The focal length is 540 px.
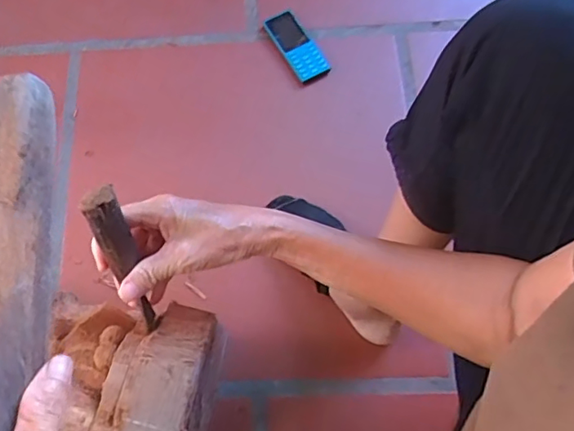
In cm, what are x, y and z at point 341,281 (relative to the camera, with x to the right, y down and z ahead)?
(4.2, 5.1, 44.4)

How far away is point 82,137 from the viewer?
808 millimetres

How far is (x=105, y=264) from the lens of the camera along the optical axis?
41.5cm

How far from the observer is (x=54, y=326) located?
463 millimetres

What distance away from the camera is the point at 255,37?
2.721ft

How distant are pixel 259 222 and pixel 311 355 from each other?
1.086ft

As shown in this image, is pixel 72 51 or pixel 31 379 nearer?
pixel 31 379

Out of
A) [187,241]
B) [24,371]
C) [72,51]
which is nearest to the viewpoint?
[24,371]

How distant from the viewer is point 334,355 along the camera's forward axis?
0.707 m

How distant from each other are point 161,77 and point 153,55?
0.121 ft

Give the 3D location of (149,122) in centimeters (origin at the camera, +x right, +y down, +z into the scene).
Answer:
(-22.1, -14.8, 83.6)

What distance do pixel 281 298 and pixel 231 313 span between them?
0.214 ft

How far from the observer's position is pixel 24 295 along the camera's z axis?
0.915ft

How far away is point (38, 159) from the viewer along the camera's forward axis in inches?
11.55

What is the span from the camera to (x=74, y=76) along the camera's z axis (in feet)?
2.651

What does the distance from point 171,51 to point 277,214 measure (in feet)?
1.632

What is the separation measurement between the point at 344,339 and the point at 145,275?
35.7 cm

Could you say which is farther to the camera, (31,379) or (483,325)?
(483,325)

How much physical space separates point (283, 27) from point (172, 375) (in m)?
0.586

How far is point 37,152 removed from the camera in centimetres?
29.2

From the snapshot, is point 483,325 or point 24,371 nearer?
point 24,371

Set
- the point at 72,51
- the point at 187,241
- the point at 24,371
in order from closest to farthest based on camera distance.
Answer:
the point at 24,371 < the point at 187,241 < the point at 72,51

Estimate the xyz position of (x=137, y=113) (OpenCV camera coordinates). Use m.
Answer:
(-0.238, -0.163, 0.830)
